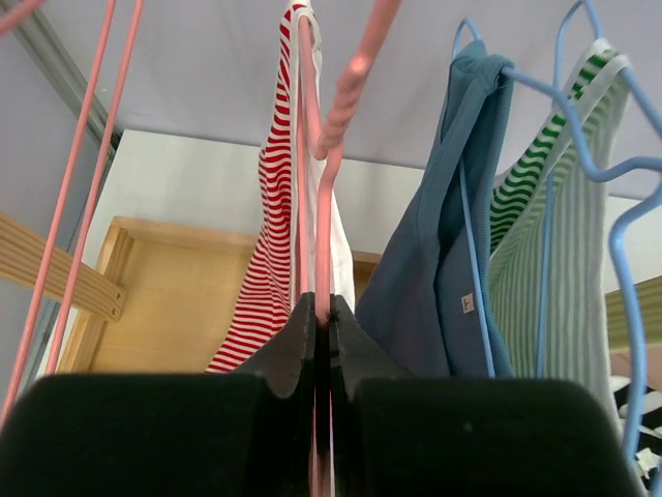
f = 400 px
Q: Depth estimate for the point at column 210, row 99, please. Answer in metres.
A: Roughly 0.60 m
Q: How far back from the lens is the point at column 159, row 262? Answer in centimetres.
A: Roughly 59 cm
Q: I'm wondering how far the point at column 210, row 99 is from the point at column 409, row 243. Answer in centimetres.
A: Roughly 42 cm
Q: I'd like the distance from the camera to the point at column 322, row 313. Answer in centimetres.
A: Roughly 12 cm
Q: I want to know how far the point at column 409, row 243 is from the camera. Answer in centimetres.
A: Roughly 33 cm
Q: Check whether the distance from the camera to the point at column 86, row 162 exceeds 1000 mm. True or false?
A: False
